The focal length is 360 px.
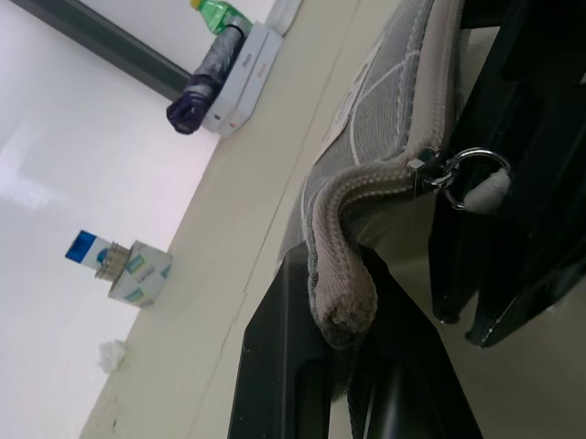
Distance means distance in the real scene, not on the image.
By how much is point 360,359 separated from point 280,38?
648 mm

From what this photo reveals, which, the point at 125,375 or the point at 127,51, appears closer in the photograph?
the point at 125,375

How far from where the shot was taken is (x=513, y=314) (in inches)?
2.75

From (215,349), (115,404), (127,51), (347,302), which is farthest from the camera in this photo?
(127,51)

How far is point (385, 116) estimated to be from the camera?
91 mm

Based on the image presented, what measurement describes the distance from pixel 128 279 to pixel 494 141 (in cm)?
56.4

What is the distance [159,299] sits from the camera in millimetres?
528

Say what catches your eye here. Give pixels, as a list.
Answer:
- zipper pull ring [468,174]

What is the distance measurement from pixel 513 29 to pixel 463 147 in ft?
0.097

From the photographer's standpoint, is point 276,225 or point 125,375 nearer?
point 276,225

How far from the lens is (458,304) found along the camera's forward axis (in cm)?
8.2

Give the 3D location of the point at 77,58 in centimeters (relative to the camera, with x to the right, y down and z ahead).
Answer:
(-49.1, -37.4, 80.8)

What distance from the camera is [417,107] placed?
7.7 centimetres

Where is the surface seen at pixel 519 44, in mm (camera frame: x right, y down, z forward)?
(47, -37, 73)

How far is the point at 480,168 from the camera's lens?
0.068 m

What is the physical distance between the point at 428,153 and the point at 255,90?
55.7cm

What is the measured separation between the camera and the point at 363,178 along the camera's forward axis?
2.68 inches

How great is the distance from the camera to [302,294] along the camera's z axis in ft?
0.208
